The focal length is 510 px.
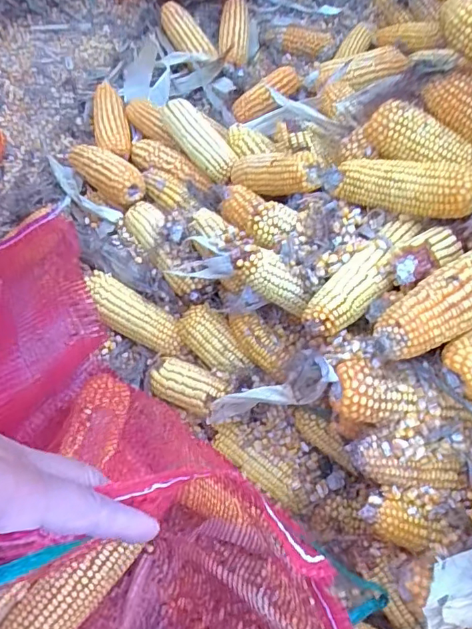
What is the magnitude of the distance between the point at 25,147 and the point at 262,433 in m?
0.54

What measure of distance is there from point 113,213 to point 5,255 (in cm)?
14.9

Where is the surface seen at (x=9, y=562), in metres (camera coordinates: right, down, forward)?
(-0.090, 0.099, 0.202)

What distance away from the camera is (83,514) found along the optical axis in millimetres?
193

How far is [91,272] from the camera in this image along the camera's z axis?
65.3 centimetres

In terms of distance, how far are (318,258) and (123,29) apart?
1.988ft

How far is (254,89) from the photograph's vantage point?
729mm

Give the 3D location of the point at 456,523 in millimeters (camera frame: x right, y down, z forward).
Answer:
(182, 173, 418)

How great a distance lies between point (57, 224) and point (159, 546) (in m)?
0.40

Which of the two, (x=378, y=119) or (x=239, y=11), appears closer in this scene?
(x=378, y=119)

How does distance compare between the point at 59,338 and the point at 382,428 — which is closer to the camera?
the point at 382,428

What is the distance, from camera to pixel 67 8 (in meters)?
0.82

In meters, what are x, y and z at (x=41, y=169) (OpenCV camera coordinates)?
(-0.278, -0.206, 0.725)

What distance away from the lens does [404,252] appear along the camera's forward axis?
435mm

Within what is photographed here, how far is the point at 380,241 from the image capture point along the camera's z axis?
46.0cm

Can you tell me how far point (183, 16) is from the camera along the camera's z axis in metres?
0.75

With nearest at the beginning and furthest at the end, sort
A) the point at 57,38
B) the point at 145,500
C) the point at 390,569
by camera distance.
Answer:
the point at 145,500, the point at 390,569, the point at 57,38

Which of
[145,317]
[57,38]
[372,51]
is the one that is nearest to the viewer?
[145,317]

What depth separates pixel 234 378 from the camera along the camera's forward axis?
0.55 meters

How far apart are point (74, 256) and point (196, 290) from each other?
0.598 ft

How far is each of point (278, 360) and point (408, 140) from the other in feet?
0.79

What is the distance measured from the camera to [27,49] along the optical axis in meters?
0.80

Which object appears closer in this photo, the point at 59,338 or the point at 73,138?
the point at 59,338
